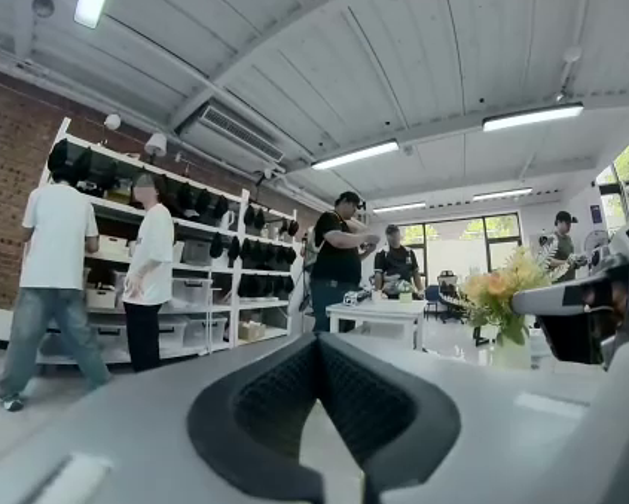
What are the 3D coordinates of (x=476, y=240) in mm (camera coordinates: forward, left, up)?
(4747, -3933, 207)

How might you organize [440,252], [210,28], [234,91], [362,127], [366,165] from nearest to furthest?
1. [210,28]
2. [234,91]
3. [362,127]
4. [366,165]
5. [440,252]

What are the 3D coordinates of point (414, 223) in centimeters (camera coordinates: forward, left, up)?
(541.6, -255.3, 69.1)

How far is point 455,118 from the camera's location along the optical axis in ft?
7.468

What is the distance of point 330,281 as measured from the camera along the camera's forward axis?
66.19 inches

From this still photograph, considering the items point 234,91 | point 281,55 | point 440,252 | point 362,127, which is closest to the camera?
point 281,55

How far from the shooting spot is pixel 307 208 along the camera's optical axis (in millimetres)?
4830

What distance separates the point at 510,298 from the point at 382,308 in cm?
133.4

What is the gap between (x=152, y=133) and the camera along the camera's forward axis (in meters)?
2.158

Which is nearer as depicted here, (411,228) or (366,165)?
(366,165)

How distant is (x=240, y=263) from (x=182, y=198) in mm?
995

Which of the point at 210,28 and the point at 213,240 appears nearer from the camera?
the point at 210,28

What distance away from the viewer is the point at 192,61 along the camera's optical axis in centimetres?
160.2

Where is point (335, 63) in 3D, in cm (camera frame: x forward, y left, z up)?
(171.5, -20.0, 181.4)

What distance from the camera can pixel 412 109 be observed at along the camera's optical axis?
2.259m

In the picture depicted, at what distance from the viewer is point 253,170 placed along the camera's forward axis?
340.5 centimetres

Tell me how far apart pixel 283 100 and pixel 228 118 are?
2.244 feet

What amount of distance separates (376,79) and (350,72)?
30.1 centimetres

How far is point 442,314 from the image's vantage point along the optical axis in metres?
5.292

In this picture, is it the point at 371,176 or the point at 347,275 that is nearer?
the point at 347,275

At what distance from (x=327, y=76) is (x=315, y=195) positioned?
3228 mm

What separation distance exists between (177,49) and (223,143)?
50.40 inches

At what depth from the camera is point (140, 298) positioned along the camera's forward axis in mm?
1271
